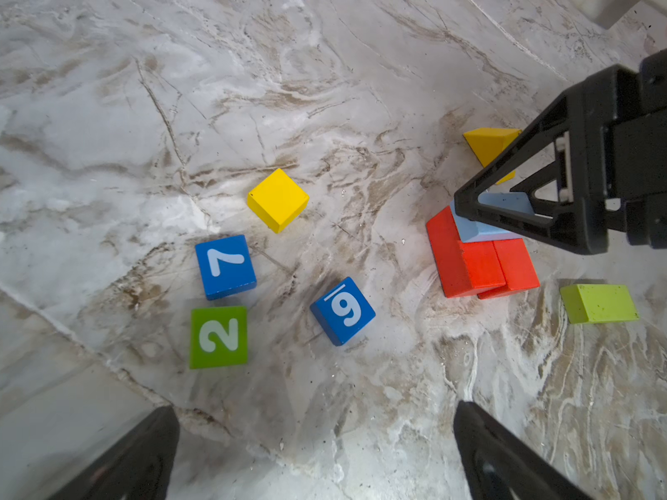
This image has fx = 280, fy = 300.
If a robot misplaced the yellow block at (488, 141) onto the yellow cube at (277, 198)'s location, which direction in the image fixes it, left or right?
Right

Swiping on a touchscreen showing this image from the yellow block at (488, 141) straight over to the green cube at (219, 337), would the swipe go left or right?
Left

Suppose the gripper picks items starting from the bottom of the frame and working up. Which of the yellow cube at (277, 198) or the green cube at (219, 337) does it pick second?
The yellow cube

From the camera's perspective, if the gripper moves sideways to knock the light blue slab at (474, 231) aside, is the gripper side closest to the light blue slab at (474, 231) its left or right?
Right

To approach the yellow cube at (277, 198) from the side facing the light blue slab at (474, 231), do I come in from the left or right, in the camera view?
Right

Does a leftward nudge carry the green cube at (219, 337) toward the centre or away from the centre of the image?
Away from the centre

